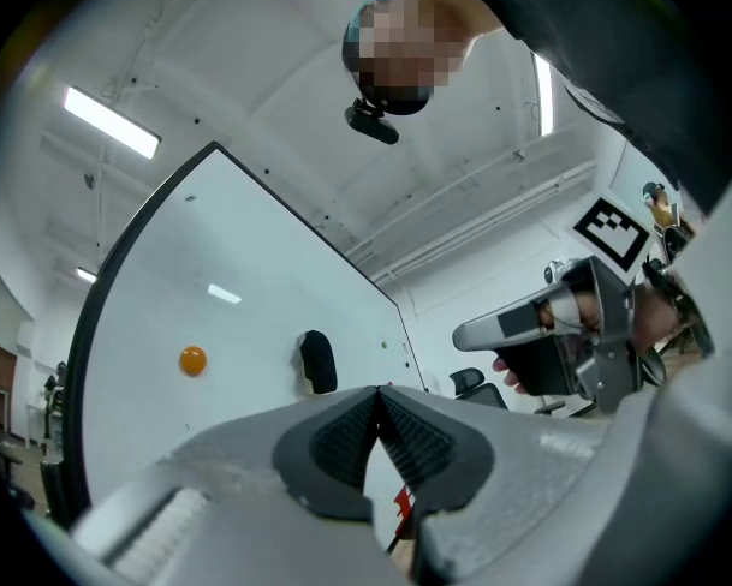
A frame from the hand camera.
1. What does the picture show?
A fisheye view past gripper jaws shows a whiteboard with an orange round object and a black oblong object on it, with a person holding another gripper nearby.
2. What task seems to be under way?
Probably handling items on a whiteboard with grippers
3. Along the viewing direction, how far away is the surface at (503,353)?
Close to 0.15 meters.
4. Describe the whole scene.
A black-framed whiteboard stands in a bright room with a white ceiling and long lights. A person wearing a cap leans in from the top, and a hand on the right holds a gripper device near a black-and-white square marker. The jaws of the camera's own gripper fill the bottom of the view.
